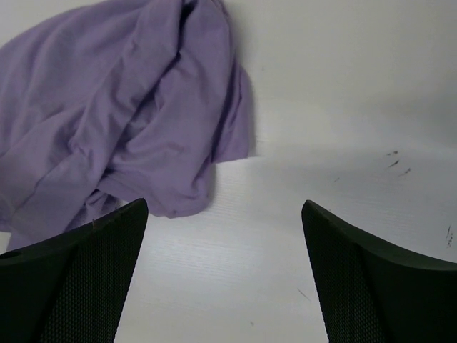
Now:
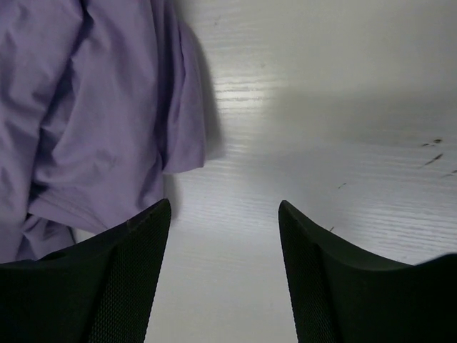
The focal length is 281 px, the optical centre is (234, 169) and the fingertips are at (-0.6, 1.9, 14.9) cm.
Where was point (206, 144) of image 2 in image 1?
[250, 144]
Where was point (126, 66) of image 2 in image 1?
[206, 88]
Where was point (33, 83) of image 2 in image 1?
[133, 91]
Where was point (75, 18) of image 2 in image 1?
[170, 55]
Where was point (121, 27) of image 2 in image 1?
[204, 64]
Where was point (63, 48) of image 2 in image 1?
[158, 72]
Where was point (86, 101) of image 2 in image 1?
[170, 107]
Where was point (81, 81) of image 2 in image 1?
[169, 94]
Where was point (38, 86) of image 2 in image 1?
[136, 93]
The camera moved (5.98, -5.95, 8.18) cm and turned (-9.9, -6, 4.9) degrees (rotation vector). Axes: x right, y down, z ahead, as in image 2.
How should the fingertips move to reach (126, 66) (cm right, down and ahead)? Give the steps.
Same point in image 1: (206, 88)
Lens distortion: small
With the camera's turn undone = (206, 88) rotated by (9.9, 6, -4.9) degrees = (225, 34)
Disparity in x = 225 − 126 = 99 px
Pixels from centre = 225 − 234 = -9 px
Depth = (focal length × move right − pixels from centre × move ahead) / disparity = (281 × 5.98 − (-9) × 8.18) / 99 = (1680.38 − (-73.62)) / 99 = 1754 / 99 = 17.7 cm
Right of the camera = (x − centre x) × depth / focal length = (126 − 234) × 17.7 / 281 = -6.8 cm
Down from the camera = (y − centre y) × depth / focal length = (66 − 169) × 17.7 / 281 = -6.5 cm
From the fingertips = (right, down, depth) − fingertips = (-6.8, -6.5, 17.7) − (-0.6, 1.9, 14.9) = (-6.2, -8.4, 2.8) cm
If I closed now, would that point be between the fingertips? no
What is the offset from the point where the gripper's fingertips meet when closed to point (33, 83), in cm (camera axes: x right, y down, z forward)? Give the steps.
Same point in image 1: (133, 91)
Lens distortion: small
With the camera's turn undone = (133, 91) rotated by (9.9, 6, -4.9) degrees = (152, 47)
Disparity in x = 152 − 33 = 119 px
Pixels from centre = 152 − 234 = -82 px
Depth = (focal length × move right − pixels from centre × move ahead) / disparity = (281 × 5.98 − (-82) × 8.18) / 119 = (1680.38 − (-670.76)) / 119 = 2351.14 / 119 = 19.8 cm
Right of the camera ≈ -14.4 cm
Down from the camera ≈ -6.1 cm
From the fingertips = (right, down, depth) − fingertips = (-14.4, -6.1, 19.8) − (-0.6, 1.9, 14.9) = (-13.8, -8.0, 4.9) cm
If I closed now, would that point be between the fingertips? no
